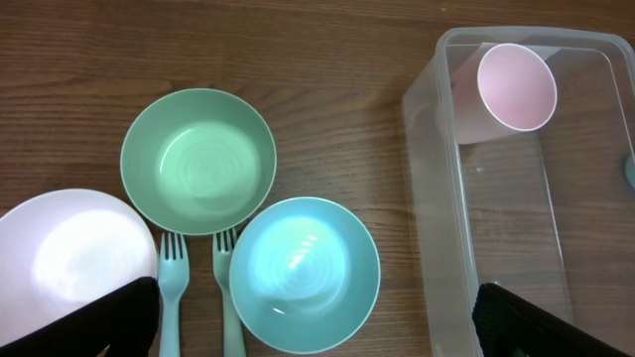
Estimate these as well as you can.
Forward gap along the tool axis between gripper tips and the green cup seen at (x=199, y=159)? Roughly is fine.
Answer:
21 centimeters
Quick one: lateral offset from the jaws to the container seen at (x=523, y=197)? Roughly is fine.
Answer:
Right: 22 centimeters
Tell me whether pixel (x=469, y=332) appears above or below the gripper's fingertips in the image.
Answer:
Below
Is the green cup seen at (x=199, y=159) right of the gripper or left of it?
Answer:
Left
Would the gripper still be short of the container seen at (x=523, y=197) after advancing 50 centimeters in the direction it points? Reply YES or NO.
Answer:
NO
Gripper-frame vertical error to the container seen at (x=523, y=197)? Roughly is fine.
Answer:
Down: 10 centimeters
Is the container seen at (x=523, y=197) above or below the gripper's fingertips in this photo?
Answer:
Above
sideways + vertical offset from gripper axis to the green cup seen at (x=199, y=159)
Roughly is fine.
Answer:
Left: 11 centimeters and down: 4 centimeters
